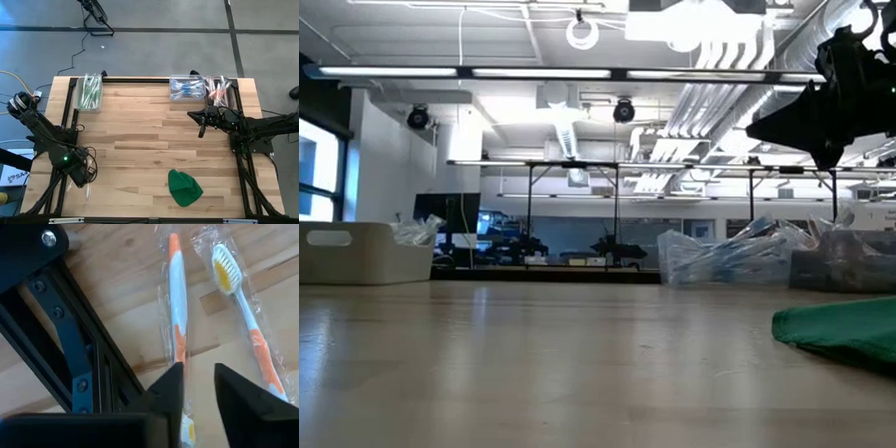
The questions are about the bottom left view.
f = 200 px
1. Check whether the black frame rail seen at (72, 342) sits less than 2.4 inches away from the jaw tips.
No.
